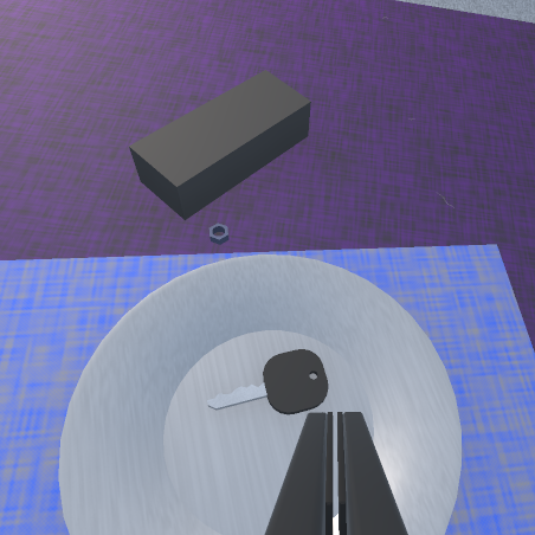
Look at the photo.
forward gap from the gripper tips along the gripper's axis to the block:
15.6cm
forward gap from the gripper tips along the gripper's axis to the plate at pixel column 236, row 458:
7.0cm
forward gap from the gripper tips along the gripper's axis to the key:
8.9cm
forward gap from the gripper tips along the gripper's axis to the nut:
14.8cm
forward gap from the gripper tips along the gripper's axis to the spot at pixel column 380, row 259:
14.9cm
forward gap from the gripper tips along the gripper's axis to the spot at pixel column 18, row 453:
6.7cm
